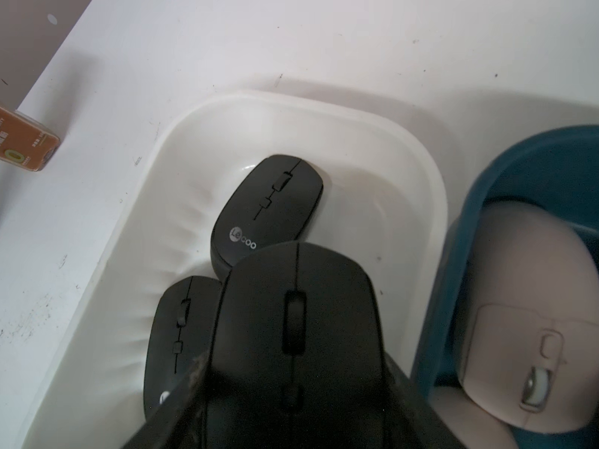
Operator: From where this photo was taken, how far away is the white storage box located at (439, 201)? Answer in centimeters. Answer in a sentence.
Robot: The white storage box located at (439, 201) sits 11.4cm from the camera.
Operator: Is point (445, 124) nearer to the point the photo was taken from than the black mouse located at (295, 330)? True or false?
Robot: False.
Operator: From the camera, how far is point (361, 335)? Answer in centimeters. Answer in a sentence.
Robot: The estimated depth of point (361, 335) from the camera is 7.9cm.
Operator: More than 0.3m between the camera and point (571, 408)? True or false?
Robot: False.
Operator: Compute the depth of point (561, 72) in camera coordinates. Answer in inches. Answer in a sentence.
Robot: The range from the camera to point (561, 72) is 7.1in.
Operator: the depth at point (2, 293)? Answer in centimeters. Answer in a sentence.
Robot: The camera is separated from point (2, 293) by 23.0cm.
